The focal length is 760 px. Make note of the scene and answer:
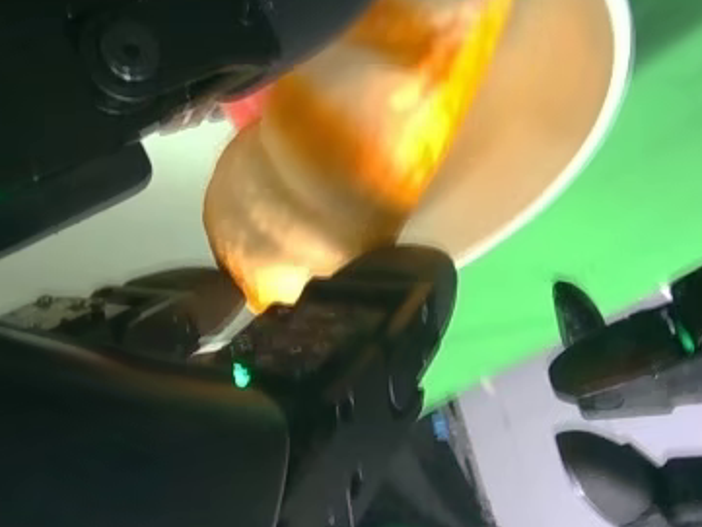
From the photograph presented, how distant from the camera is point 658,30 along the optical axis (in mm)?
318

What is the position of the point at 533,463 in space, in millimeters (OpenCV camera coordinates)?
(565, 621, 2426)

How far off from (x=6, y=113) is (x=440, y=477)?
1.147 m

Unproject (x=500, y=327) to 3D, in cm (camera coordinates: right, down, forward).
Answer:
(11.6, 4.9, 60.2)

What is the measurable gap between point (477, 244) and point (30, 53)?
0.192 m

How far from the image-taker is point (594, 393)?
0.873 ft

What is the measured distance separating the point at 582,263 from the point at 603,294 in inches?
2.63

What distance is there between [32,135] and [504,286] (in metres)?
0.476

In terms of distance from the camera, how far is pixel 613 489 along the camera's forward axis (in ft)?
0.863

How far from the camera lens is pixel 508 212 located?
240mm

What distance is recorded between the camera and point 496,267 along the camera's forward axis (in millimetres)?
496

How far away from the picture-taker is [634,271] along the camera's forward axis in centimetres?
55.1

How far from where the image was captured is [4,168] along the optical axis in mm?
73

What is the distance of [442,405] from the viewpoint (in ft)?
4.085

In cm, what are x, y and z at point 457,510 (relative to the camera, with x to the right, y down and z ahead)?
(15.5, 36.2, 114.2)

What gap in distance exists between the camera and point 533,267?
1.670 feet
